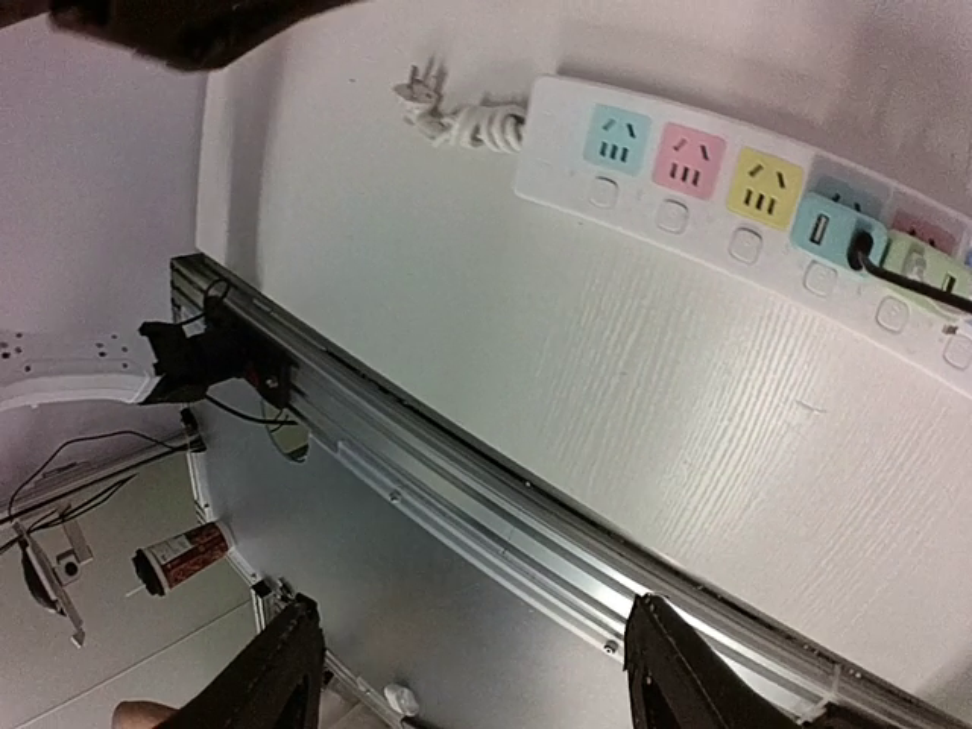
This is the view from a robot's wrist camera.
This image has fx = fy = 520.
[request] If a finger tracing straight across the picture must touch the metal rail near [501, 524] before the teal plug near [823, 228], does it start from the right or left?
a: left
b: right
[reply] a
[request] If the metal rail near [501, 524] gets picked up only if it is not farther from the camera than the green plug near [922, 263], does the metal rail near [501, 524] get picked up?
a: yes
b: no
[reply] b
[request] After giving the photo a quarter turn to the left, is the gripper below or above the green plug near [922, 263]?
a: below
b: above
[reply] a
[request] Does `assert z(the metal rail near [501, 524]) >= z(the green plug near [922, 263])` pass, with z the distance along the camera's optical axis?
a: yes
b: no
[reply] a
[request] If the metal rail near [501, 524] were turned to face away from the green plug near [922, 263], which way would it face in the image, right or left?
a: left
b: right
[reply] a
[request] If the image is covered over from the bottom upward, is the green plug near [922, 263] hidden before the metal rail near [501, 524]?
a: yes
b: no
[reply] b
